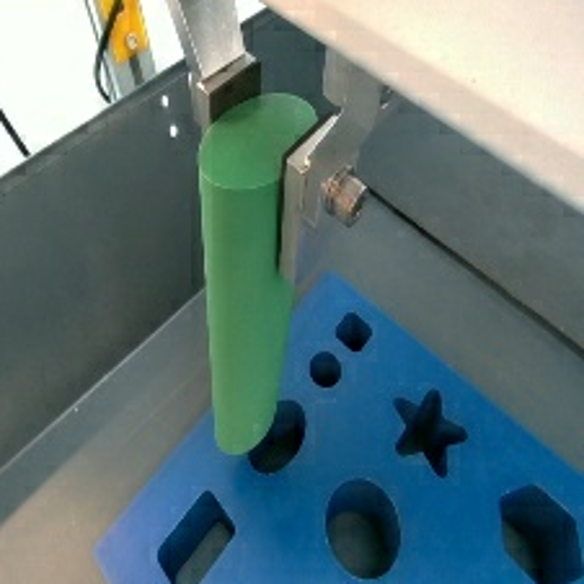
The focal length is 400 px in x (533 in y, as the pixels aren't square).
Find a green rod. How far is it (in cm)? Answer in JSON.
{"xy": [246, 280], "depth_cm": 14.3}
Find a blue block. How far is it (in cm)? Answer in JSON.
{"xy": [479, 448], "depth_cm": 25.0}
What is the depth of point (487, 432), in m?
0.254
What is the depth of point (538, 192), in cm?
34.0
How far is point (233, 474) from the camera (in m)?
0.258
